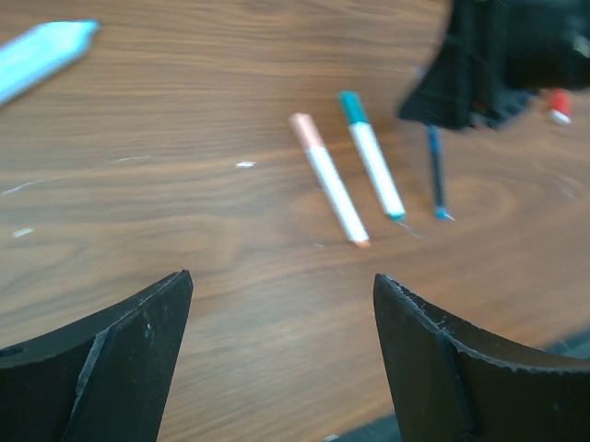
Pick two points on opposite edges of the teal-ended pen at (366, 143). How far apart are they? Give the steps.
Actual size ≈ 12.5 cm
Endpoints: (345, 91), (398, 220)
Apparent size = √((398 − 345)² + (220 − 91)²) = 139 px
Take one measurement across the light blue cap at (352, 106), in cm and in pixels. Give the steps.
Actual size ≈ 2.9 cm
Endpoints: (346, 91), (358, 122)
Apparent size = √((358 − 346)² + (122 − 91)²) = 33 px
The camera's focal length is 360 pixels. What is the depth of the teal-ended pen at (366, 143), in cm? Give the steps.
Distance = focal length × actual size ÷ apparent size = 360 × 12.5 ÷ 139 = 32.4 cm
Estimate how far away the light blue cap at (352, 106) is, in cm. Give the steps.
Distance = focal length × actual size ÷ apparent size = 360 × 2.9 ÷ 33 = 31.6 cm
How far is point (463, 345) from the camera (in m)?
0.077
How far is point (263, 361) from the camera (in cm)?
26.9
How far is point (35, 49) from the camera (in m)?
0.218
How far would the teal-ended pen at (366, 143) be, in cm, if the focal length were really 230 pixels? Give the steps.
Distance = focal length × actual size ÷ apparent size = 230 × 12.5 ÷ 139 = 20.7 cm
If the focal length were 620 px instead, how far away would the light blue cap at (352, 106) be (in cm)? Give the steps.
Distance = focal length × actual size ÷ apparent size = 620 × 2.9 ÷ 33 = 54.5 cm
